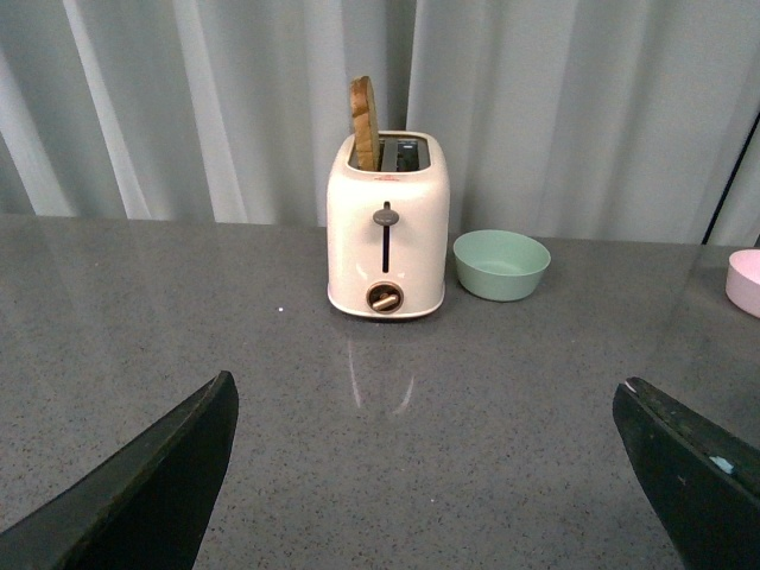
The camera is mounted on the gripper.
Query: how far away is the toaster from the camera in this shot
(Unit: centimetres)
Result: 44.5 centimeters
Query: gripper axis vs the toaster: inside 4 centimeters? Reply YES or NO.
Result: NO
